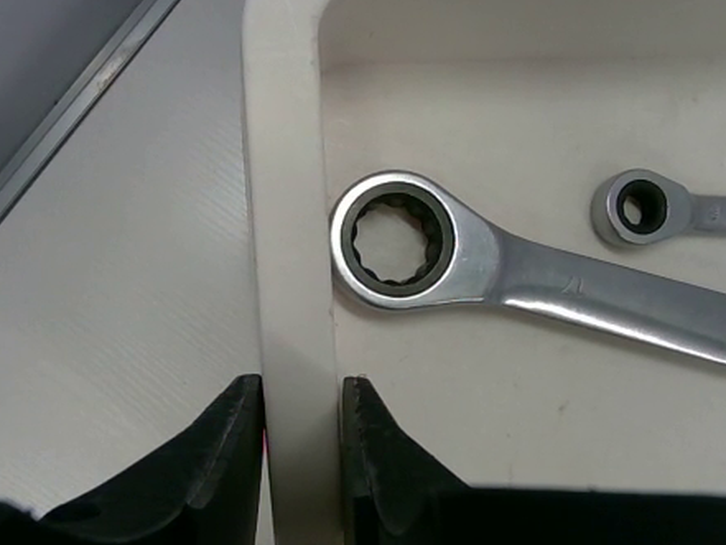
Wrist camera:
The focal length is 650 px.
pixel (252,336) camera depth ... 38.4cm
lens-to-pixel (400,237) distance ... 16.1cm
pixel (308,293) depth value ... 13.0cm
pixel (216,532) depth estimate ... 7.6cm
